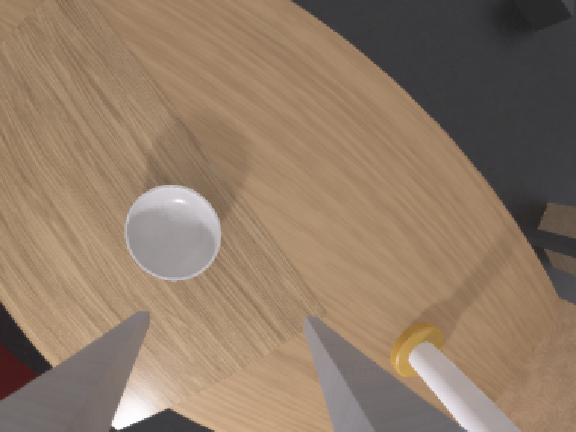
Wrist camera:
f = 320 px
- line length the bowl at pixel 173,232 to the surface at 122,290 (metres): 0.108
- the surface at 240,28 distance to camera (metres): 0.340
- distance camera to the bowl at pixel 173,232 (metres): 0.357
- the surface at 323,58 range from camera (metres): 0.365
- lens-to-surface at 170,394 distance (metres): 0.395
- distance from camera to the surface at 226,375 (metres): 0.404
